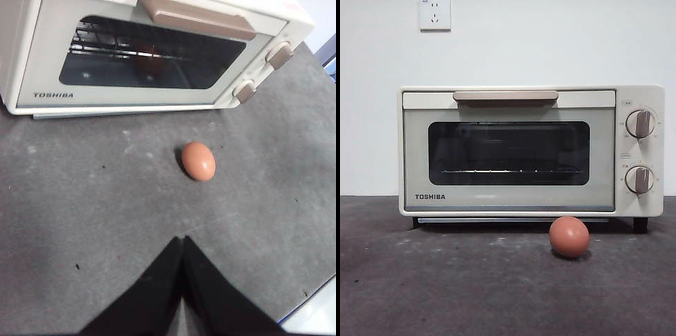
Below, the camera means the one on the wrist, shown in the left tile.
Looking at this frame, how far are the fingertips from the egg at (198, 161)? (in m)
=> 0.319 meters
